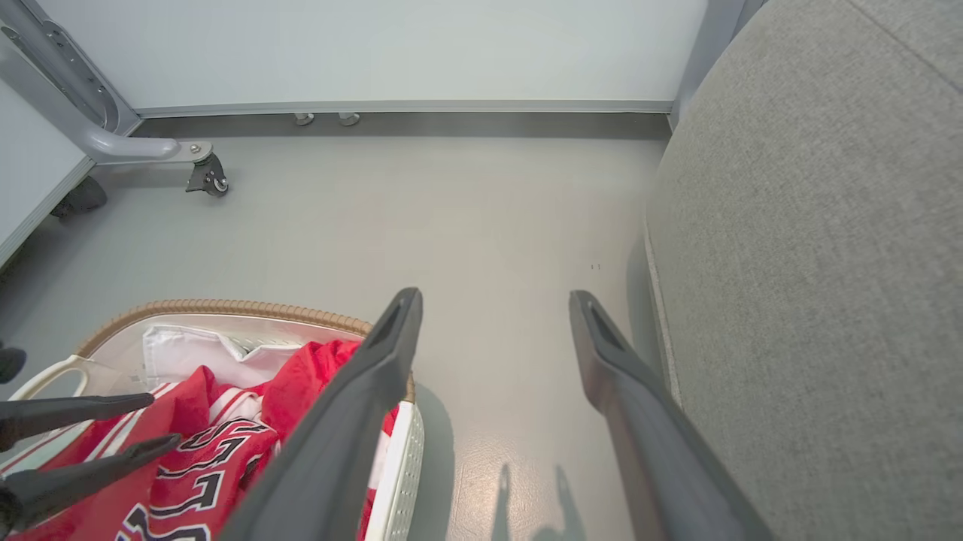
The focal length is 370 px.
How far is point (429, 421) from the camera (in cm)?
38.1
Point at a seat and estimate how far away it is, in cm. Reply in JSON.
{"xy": [813, 225], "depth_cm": 15.4}
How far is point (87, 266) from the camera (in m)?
0.544
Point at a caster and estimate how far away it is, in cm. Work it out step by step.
Pixel: (200, 169)
Edge pixels: (206, 192), (213, 153)
Size in the image = √((213 − 206)² + (192 − 153)²) = 40 px
True size ≈ 6.4 cm
Distance = focal length × true size / size in the image = 370 × 6.4 / 40 = 59.2 cm
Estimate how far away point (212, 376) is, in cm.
31.6
